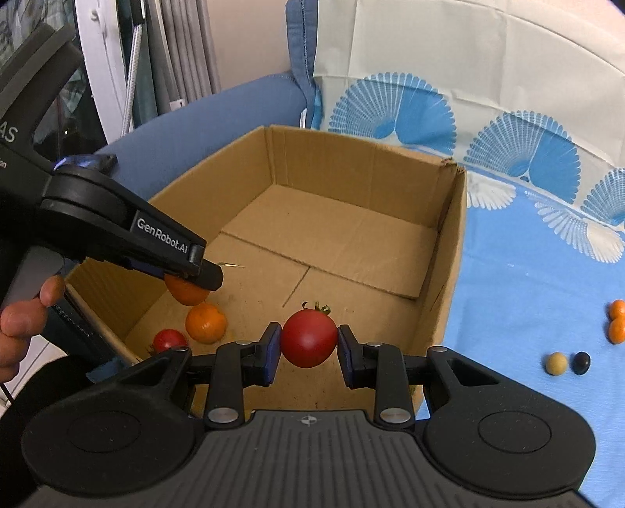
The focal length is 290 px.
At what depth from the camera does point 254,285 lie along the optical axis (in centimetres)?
31.6

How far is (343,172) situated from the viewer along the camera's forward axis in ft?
1.24

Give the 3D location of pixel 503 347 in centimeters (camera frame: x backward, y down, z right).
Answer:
(-26.4, 9.6, 21.5)

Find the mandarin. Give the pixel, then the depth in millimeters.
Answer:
[186,293], 197 millimeters

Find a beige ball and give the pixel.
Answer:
[556, 364]

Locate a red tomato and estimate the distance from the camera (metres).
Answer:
[309, 338], 0.127 metres

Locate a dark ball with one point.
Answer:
[581,362]

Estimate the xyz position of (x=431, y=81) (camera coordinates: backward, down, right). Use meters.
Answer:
(-0.451, -0.349, 0.234)

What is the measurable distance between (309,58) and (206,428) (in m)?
0.68

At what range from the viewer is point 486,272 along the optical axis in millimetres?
342

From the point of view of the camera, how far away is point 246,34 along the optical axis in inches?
28.00

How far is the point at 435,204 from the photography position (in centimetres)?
34.0

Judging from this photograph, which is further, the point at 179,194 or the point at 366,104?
the point at 366,104

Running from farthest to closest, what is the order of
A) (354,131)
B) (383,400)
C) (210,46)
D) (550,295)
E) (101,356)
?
(210,46) → (354,131) → (550,295) → (101,356) → (383,400)

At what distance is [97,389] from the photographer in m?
0.06

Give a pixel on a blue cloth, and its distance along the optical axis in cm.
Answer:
[527,281], 32.1 cm

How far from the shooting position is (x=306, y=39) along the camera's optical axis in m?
0.51

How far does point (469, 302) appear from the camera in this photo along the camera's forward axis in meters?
0.31

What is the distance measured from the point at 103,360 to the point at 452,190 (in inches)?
17.94

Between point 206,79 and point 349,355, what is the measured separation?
1040 mm

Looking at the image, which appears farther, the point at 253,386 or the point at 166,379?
the point at 253,386

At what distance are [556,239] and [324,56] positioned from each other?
57.7 cm
